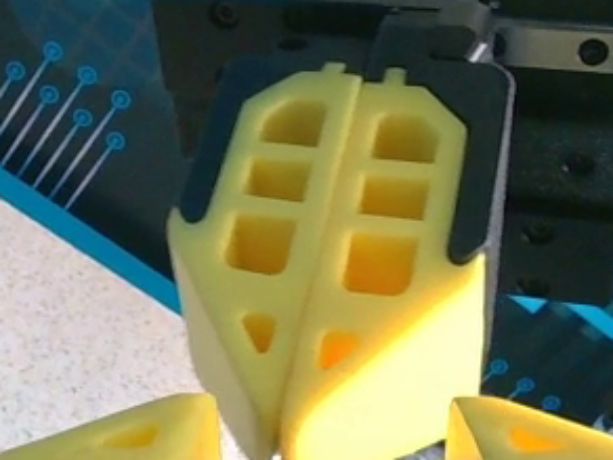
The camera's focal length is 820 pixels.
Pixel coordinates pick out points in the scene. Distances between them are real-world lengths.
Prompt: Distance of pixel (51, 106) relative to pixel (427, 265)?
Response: 27.3 in

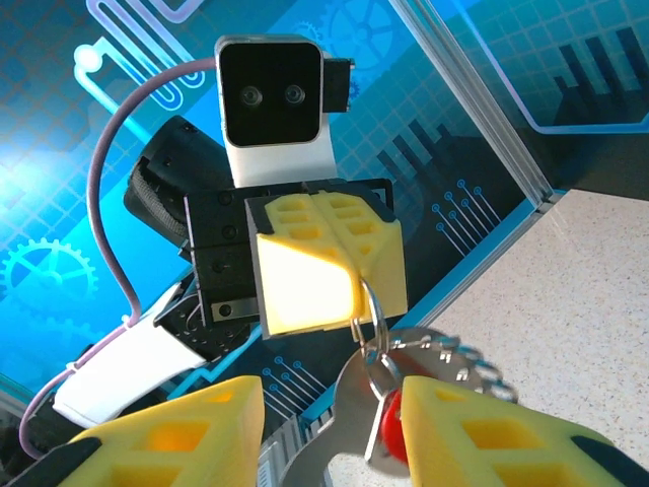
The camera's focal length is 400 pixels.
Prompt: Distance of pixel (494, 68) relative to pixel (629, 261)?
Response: 15.2 in

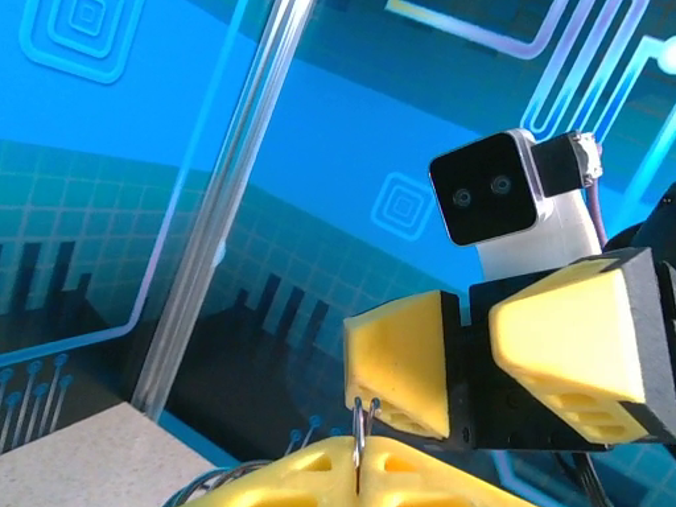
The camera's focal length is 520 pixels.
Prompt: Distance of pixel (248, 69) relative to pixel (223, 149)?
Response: 4.6 in

